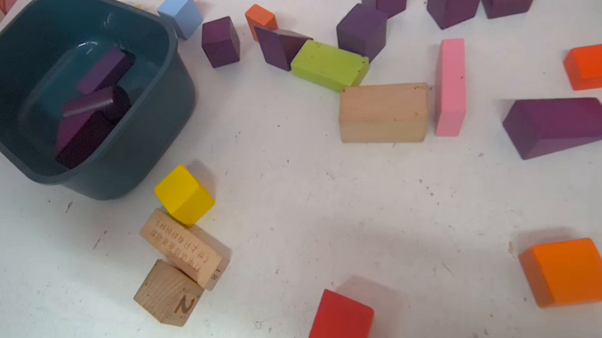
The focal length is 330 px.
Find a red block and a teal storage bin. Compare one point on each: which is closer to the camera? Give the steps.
Red block: pixel (344, 317), depth ≈ 19.3 cm
Teal storage bin: pixel (19, 83), depth ≈ 39.7 cm
Comparison: 19.3 < 39.7
Closer to the camera: red block
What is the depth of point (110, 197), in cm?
29.7
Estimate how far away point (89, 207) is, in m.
0.321
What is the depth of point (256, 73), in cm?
33.2
